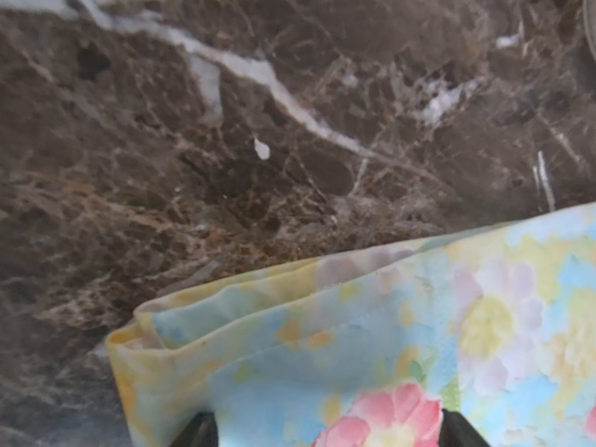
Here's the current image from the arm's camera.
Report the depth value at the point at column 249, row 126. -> around 4.2 in
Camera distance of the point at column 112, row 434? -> around 4.0 in
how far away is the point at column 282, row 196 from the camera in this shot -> around 4.3 in
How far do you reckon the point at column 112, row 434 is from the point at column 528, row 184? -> around 6.8 in
